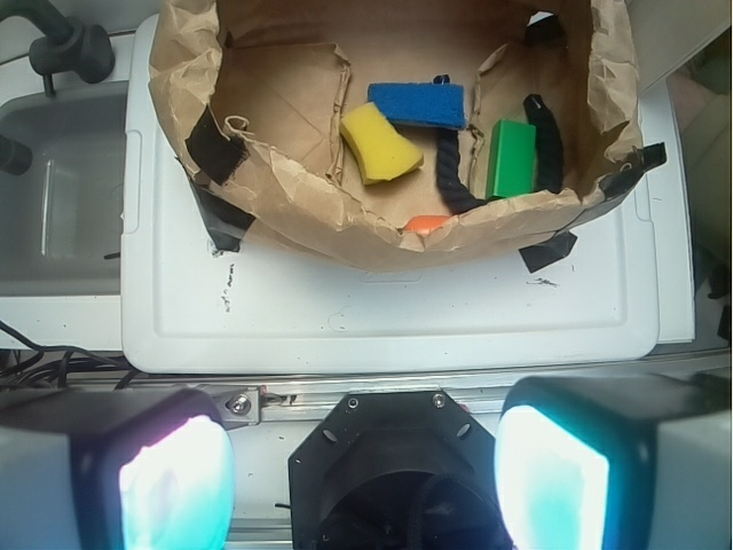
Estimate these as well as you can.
**Point to the grey tub. Don't guess: give "missing" if it isn't shown.**
[58, 195]

**Please determine whether the spot at [36, 141] is closer to the camera than the green sponge. Don't guess: give "missing" if it isn't shown.**
No

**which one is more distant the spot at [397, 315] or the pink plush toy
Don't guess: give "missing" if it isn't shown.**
missing

